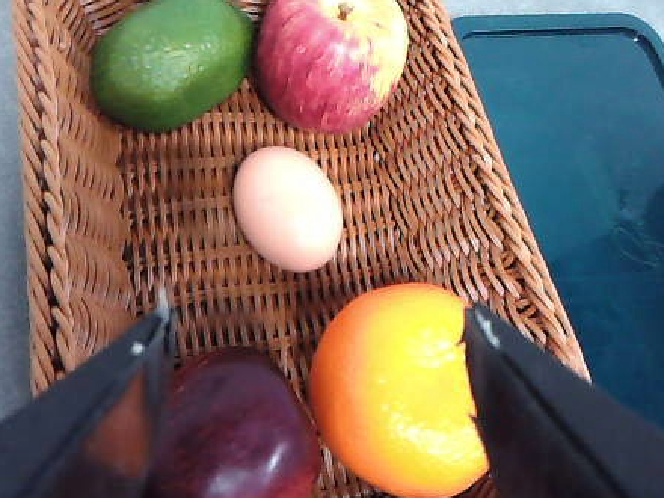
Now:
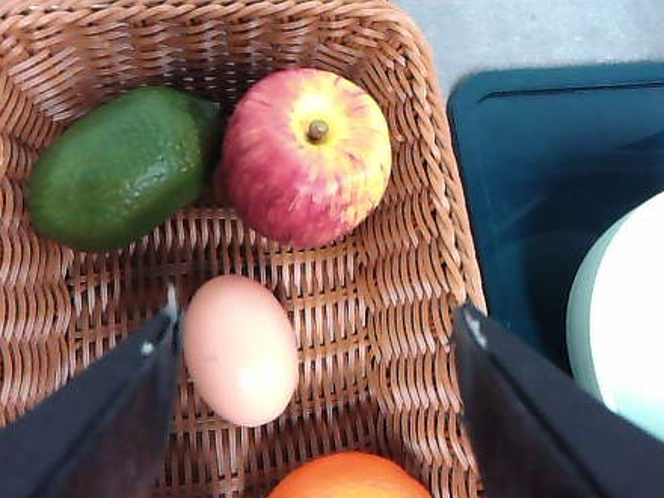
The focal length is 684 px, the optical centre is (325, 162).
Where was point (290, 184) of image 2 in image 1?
[329, 44]
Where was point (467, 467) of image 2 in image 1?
[503, 290]
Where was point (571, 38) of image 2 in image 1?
out of view
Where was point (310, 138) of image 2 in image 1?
[339, 15]
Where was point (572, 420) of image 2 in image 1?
on the gripper
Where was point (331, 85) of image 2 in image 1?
out of view
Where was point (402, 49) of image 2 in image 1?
out of view
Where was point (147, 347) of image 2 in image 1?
on the gripper
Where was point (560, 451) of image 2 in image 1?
on the gripper
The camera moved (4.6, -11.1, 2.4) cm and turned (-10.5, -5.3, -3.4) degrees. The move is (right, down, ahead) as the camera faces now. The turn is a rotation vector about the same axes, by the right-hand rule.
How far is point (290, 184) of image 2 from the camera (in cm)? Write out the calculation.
Match in image 1: (329, 44)
Lens distortion: small
With the camera's turn undone = (329, 44) rotated by (10.5, 5.3, 3.4) degrees = (406, -89)
Parallax in y = -89 - 184 = -273 px
Pixels from centre = -89 - 162 = -251 px
Depth = (focal length * move down - pixels from centre * move ahead) / parallax = (684 * (-11.1) - (-251) * 2.4) / (-273) = (-7592.4 - (-602.4)) / (-273) = -6990 / (-273) = 25.6 cm
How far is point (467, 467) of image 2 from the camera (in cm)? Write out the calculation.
Match in image 1: (503, 290)
Lens distortion: small
With the camera's turn undone = (503, 290) rotated by (10.5, 5.3, 3.4) degrees = (564, 177)
Parallax in y = 177 - 467 = -290 px
Pixels from centre = 177 - 162 = 15 px
Depth = (focal length * move down - pixels from centre * move ahead) / parallax = (684 * (-11.1) - 15 * 2.4) / (-290) = (-7592.4 - 36) / (-290) = -7628.4 / (-290) = 26.3 cm
